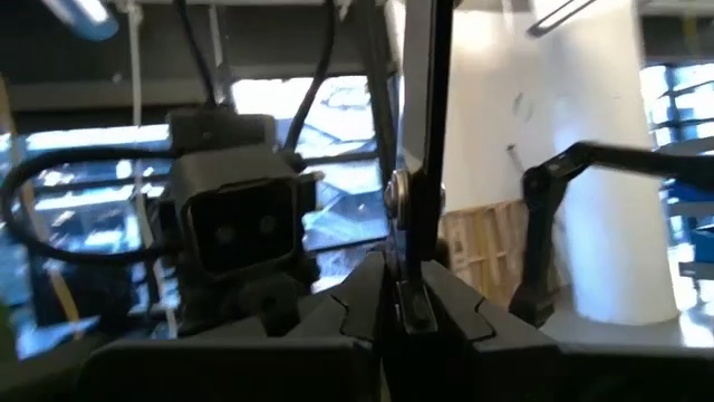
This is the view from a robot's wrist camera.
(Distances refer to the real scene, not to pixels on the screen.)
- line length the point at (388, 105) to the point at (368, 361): 622 millimetres
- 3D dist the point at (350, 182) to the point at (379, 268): 3405 millimetres
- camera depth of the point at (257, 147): 172 millimetres
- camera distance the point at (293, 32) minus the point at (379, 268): 3168 millimetres
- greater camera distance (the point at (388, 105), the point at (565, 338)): the point at (565, 338)
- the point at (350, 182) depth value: 3487 millimetres
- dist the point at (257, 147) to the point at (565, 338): 3214 millimetres
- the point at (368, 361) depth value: 45 millimetres
